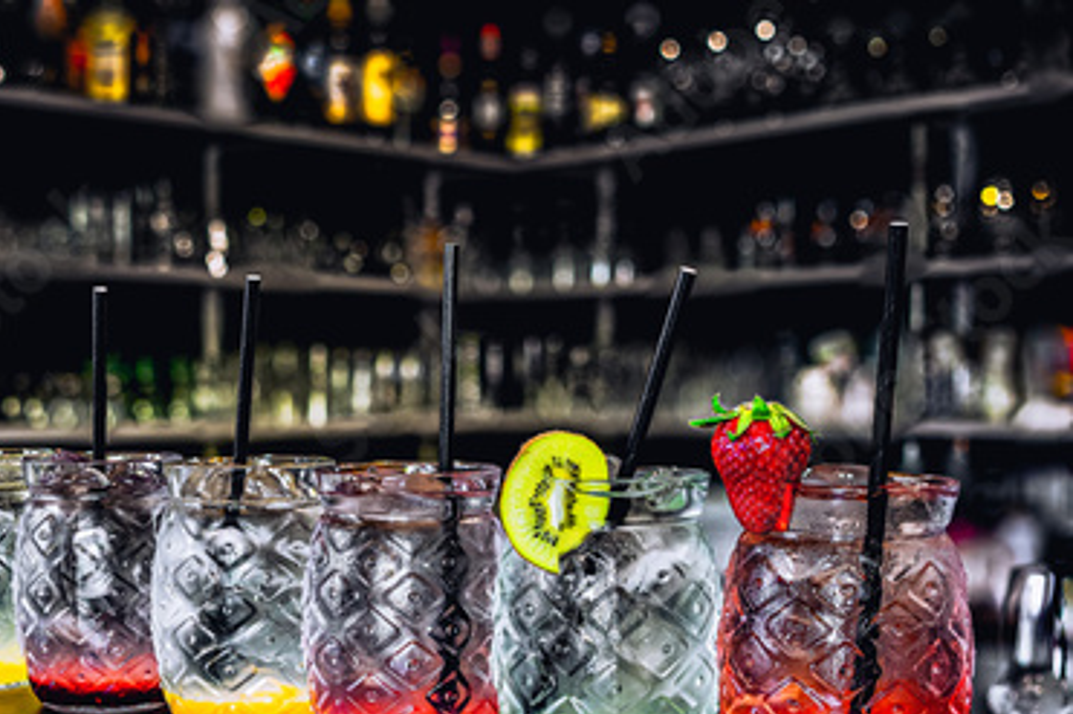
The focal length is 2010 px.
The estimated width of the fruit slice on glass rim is 0.05 m.
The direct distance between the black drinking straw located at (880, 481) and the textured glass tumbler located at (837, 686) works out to 0.07 m.
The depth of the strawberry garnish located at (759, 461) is 0.72 m.
